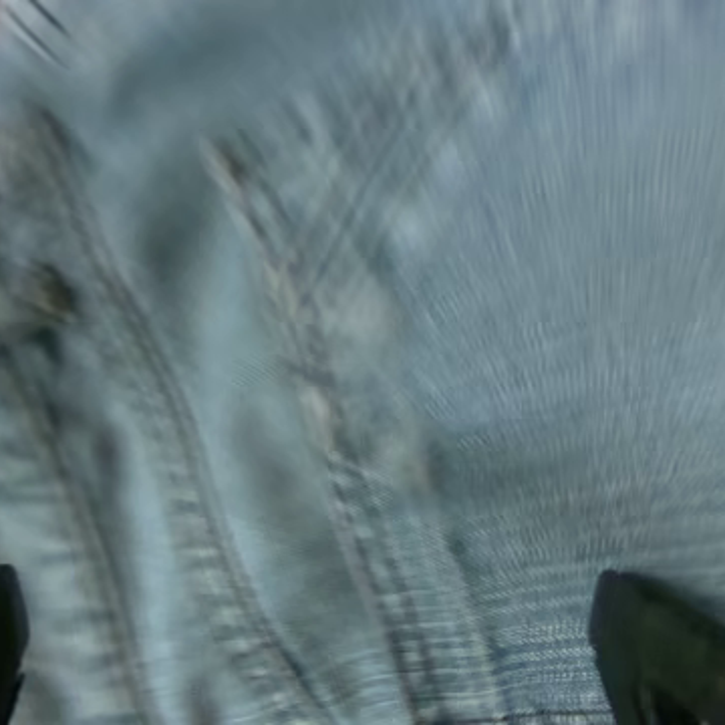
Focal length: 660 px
Shift needed to aim at the denim located at (x=365, y=313), excluding any forward motion? Answer: right by 0.011 m, up by 0.013 m
From the fingertips, how far forward (along the gripper axis) is the denim located at (x=365, y=313)? Answer: 0.085 m
